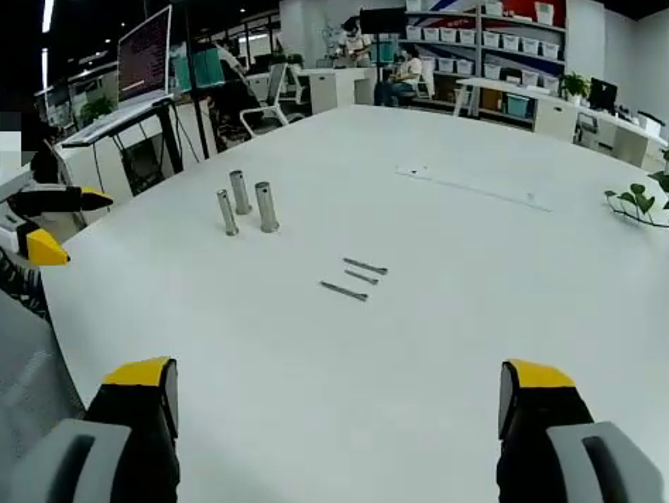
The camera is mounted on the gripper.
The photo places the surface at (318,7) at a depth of 4.55m.
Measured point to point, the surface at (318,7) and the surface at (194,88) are 4.94m apart.
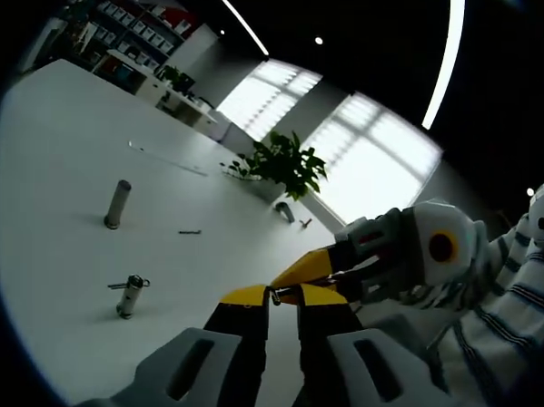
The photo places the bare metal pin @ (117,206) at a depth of 0.18m.
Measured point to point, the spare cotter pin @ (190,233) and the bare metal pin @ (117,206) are 0.16m apart.
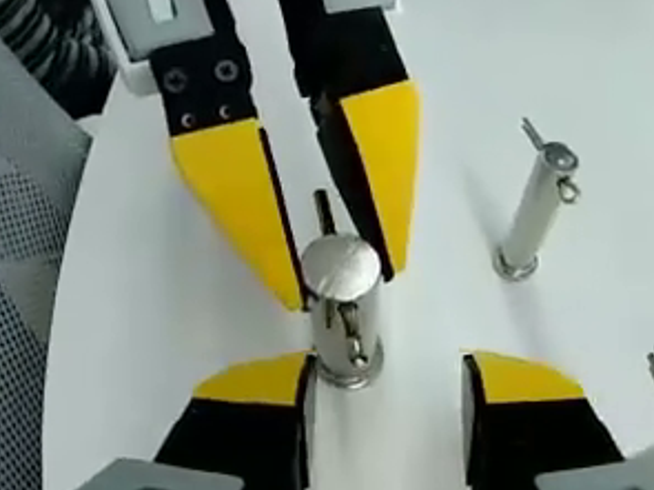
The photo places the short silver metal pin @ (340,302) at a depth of 0.11m.
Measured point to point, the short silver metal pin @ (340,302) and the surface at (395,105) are 0.05m apart.
